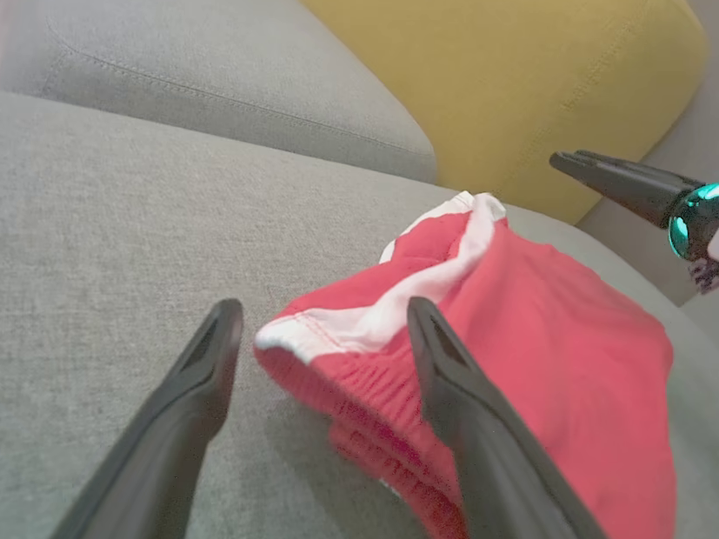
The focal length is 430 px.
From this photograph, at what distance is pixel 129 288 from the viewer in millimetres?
144

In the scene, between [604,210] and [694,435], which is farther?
[604,210]

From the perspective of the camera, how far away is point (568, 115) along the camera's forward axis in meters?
0.630

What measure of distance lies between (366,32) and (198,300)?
3.095 ft

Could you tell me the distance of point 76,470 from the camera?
98 mm

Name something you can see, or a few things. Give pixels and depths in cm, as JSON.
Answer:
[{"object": "yellow backrest cushion", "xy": [487, 58], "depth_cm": 70.1}]

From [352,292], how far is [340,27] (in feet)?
3.420

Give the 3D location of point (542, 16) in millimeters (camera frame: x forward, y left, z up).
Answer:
(637, -266, 369)

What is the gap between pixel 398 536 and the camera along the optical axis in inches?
5.07

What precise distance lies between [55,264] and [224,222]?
0.254ft

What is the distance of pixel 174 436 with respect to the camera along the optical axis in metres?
0.066

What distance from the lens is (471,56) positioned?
0.721 m

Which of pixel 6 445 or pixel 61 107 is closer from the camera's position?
pixel 6 445

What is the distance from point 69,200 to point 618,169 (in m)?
0.298

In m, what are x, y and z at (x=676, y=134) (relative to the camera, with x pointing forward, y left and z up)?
(0.774, -0.551, 0.236)

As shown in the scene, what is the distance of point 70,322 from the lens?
124 mm

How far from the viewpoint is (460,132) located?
2.388 ft

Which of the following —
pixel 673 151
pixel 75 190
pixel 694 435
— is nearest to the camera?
pixel 75 190
